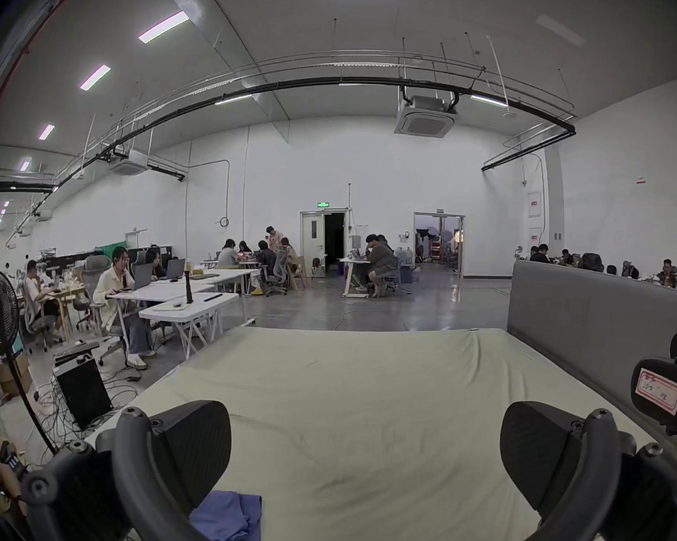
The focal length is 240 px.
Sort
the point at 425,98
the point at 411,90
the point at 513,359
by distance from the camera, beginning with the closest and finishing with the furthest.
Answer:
1. the point at 513,359
2. the point at 425,98
3. the point at 411,90

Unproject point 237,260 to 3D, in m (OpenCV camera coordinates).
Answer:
(-2.205, -0.239, 4.992)

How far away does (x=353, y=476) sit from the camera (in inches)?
18.26

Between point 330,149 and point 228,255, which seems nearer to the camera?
point 228,255

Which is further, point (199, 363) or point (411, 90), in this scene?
point (411, 90)

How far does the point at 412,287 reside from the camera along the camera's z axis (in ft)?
18.891

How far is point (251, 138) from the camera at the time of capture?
725.7 centimetres

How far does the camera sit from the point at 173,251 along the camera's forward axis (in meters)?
7.979

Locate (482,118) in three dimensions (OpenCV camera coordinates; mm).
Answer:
(4414, -4970, 5723)

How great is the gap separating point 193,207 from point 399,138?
24.685ft

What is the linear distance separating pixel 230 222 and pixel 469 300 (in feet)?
24.564

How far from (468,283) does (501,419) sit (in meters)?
6.719

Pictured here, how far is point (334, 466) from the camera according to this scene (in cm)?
50.5

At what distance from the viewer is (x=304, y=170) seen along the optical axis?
7220 millimetres

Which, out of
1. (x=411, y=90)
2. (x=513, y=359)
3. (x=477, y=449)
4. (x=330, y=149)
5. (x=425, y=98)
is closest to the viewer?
(x=477, y=449)

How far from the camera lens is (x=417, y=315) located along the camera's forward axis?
3600 millimetres

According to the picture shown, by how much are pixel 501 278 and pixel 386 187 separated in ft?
16.172

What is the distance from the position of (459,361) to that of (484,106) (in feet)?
24.696

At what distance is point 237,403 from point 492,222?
27.480ft

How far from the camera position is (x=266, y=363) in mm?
1108

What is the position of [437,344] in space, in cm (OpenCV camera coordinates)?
(58.3, 43.5, 128.9)

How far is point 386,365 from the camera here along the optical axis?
1.082 m
